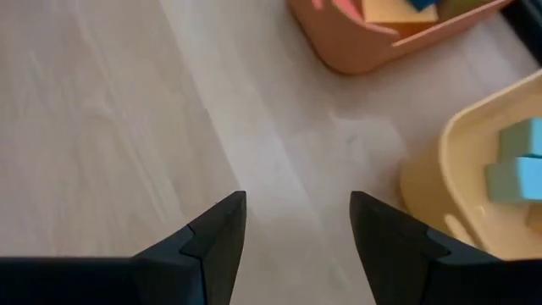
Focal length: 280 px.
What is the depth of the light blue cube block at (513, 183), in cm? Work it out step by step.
Actual span ≈ 3.2 cm
Opposite edges: (513, 158), (513, 202)
Apparent span = 202 - 158 = 44 px
Depth = focal length * actual span / apparent span = 280 * 3.2 / 44 = 20.4 cm
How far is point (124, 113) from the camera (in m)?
0.226
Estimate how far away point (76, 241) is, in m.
0.201
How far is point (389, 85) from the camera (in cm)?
24.3
